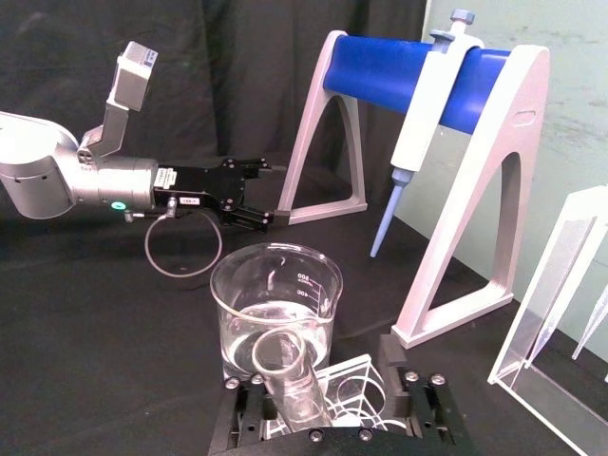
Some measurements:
### In this picture, how far from the camera is pixel (353, 54)?
~46cm

### In this picture, how far from the camera is pixel (568, 176)?
~66cm

### In this picture, how far from the camera is pixel (259, 129)?
~89cm

### In this picture, how far from the camera is pixel (356, 253)?
~54cm

